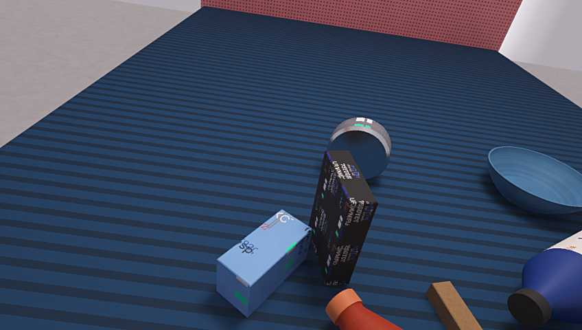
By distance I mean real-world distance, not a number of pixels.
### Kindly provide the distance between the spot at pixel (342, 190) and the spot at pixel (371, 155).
Approx. 17.8cm.

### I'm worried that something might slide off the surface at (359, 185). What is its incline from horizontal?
Approx. 0 deg.

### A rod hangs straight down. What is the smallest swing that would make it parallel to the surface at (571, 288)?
Approx. 55 deg.

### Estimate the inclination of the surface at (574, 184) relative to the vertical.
Approx. 31 deg.

